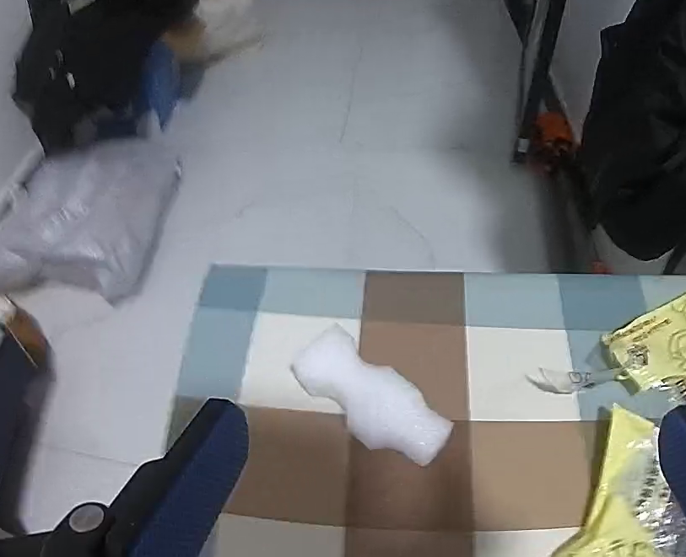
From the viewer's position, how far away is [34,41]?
2.825ft

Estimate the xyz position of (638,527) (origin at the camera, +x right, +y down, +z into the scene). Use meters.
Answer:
(0.142, 0.128, 0.208)

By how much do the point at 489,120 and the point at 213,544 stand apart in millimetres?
1202

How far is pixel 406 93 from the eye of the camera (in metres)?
1.31

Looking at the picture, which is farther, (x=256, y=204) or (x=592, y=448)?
(x=256, y=204)

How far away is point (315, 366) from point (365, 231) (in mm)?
717

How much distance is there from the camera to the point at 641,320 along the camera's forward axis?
28.3 cm

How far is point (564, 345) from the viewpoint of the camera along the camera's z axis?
0.29 meters

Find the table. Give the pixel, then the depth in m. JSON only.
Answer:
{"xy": [418, 538], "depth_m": 0.226}

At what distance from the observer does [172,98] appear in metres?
1.26

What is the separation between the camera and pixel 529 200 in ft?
3.33

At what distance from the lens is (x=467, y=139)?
1.17 m

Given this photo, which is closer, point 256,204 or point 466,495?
point 466,495

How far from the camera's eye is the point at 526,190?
1.04m

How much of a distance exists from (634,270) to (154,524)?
851 mm

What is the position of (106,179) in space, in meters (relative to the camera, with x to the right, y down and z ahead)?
(-0.455, -0.181, 0.902)

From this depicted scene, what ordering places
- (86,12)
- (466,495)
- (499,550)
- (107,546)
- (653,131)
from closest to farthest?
1. (107,546)
2. (499,550)
3. (466,495)
4. (653,131)
5. (86,12)

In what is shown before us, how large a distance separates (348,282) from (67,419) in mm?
632
